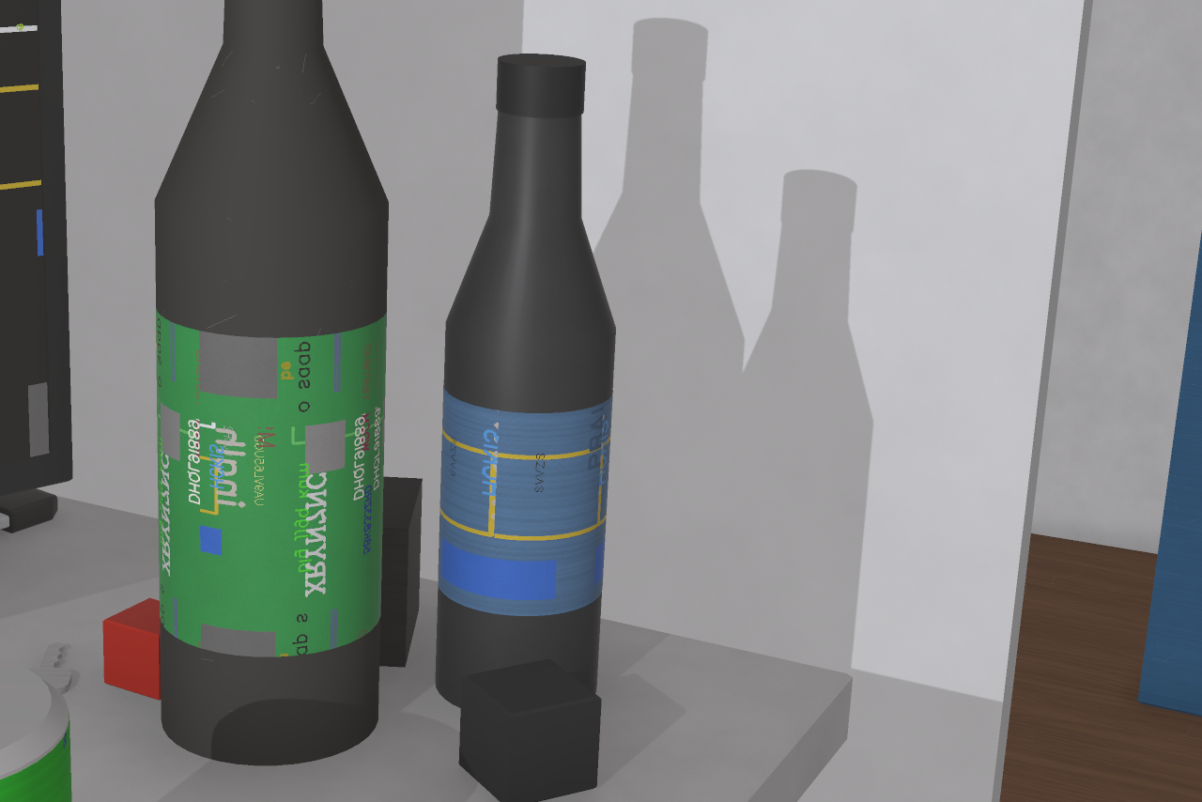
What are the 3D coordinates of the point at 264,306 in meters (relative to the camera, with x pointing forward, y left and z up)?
(0.673, 0.106, 0.030)

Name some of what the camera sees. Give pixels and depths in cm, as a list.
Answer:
- block (530, 732): 69.5 cm

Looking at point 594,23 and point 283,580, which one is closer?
point 283,580

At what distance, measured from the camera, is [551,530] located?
2.444 feet

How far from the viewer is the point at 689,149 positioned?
1048 millimetres

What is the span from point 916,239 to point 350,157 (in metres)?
0.401

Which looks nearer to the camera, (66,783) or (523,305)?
(66,783)

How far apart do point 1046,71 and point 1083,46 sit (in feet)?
0.066

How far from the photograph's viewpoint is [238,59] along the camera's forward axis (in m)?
0.673

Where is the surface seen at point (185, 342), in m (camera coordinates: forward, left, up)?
(0.685, 0.133, 0.019)

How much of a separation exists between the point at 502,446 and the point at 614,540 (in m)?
0.394

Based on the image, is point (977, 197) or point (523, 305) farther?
point (977, 197)

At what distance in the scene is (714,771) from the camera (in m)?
0.733

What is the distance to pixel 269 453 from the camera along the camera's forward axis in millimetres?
688

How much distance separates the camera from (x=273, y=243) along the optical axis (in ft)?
2.190

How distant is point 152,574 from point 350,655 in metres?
0.181

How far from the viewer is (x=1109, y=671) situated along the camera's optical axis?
2.531 meters

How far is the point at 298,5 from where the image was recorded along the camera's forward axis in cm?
67.1
